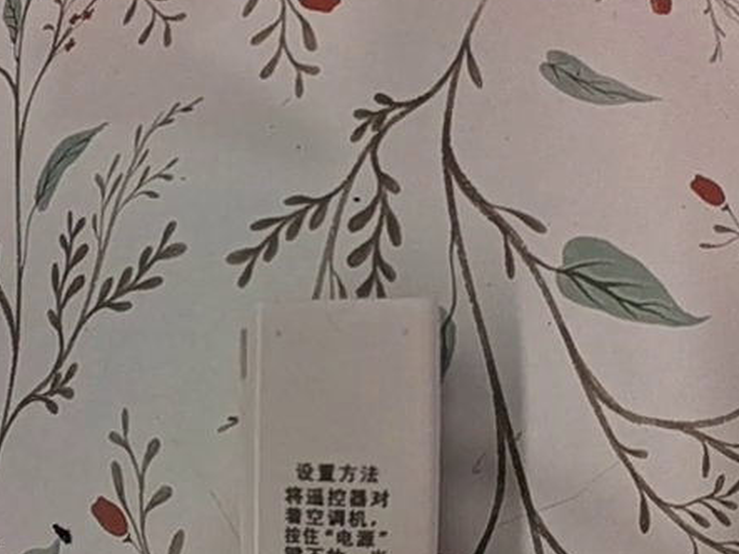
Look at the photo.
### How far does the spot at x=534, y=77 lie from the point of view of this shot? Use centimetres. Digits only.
12

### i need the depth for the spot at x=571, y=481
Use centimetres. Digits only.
10

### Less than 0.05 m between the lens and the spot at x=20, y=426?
No

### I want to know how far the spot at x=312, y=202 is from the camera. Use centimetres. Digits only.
12

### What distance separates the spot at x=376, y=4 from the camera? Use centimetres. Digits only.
13

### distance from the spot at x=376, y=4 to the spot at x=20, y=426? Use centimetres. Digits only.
14

